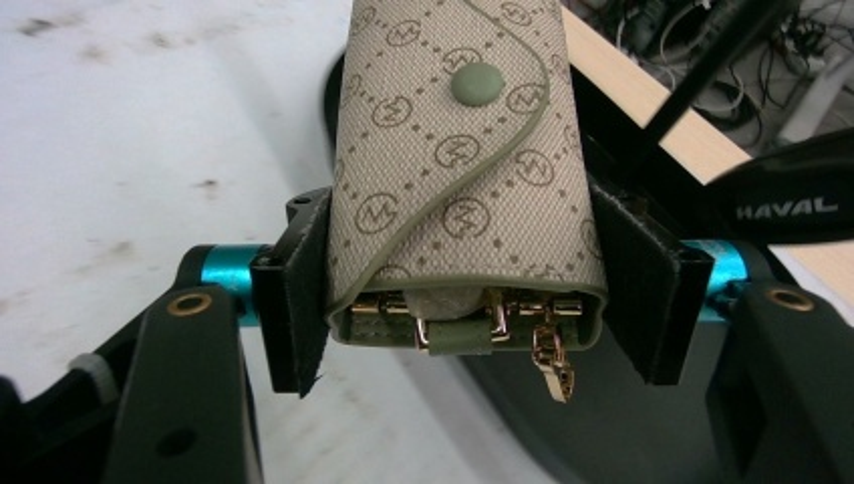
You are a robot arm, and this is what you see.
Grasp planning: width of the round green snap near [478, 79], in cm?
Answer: I'd say 1.0 centimeters.
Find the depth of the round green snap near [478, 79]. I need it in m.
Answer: The round green snap near [478, 79] sits about 0.091 meters away.
